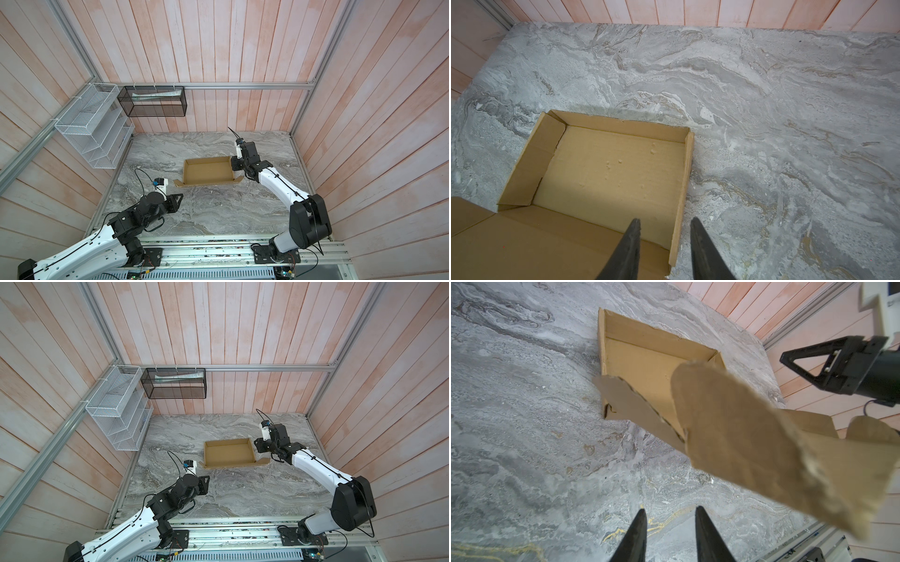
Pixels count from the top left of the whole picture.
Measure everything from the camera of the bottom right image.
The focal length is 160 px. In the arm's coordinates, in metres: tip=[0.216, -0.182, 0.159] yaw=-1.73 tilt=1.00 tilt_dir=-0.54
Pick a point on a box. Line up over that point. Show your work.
Box: at (645, 364)
Spot straight below the gripper: (613, 510)
Error right in the picture: about 0.026 m
Error up in the picture: about 0.251 m
Picture right, in the arm's axes = (cos(yaw), sin(yaw)) = (cos(-1.73), sin(-1.73)) = (-0.159, -0.987)
Picture up, in the arm's axes = (-sin(yaw), cos(yaw)) = (0.987, -0.159)
Move = error right * picture right + error up * picture up = 0.026 * (-0.159, -0.987) + 0.251 * (0.987, -0.159) = (0.244, -0.066) m
Target = tip + move = (0.216, -0.182) + (0.244, -0.066) = (0.460, -0.248) m
Length of the move = sqrt(0.244^2 + (-0.066)^2) = 0.253 m
Already lined up (within 0.02 m)? 0.253 >= 0.02, so no
